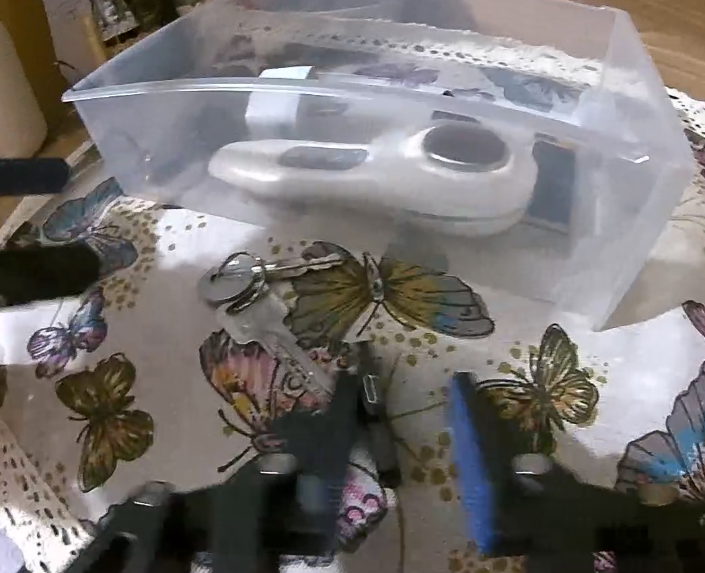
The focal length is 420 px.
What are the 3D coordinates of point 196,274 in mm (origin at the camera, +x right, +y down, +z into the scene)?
(-68, -5, 171)

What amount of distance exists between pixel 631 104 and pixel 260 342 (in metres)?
0.169

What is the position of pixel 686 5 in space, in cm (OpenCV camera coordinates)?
(26.1, -23.2, 19.4)

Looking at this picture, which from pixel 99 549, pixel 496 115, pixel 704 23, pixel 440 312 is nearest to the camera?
pixel 99 549

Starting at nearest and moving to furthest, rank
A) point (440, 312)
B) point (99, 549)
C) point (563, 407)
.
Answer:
point (99, 549), point (563, 407), point (440, 312)

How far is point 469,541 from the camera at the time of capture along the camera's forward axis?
9.7cm

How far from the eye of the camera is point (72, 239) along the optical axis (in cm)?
20.5

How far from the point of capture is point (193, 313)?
0.159 m

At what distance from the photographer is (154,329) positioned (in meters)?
0.157

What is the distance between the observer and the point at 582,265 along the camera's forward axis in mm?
117

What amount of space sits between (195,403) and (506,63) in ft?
0.832

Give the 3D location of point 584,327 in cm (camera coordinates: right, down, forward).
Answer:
(8.2, 1.5, 13.1)

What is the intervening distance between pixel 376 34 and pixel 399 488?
0.891 feet

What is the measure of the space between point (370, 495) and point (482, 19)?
0.807 feet

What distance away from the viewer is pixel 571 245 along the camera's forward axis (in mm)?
113

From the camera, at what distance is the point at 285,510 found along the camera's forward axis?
2.67 inches

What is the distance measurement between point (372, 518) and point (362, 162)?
0.351 ft

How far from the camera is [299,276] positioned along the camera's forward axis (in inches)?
6.40

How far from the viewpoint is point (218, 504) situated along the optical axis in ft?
0.218

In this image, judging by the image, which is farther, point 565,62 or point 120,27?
point 120,27

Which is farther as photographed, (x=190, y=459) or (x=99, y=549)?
(x=190, y=459)

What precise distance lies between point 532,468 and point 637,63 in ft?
0.504
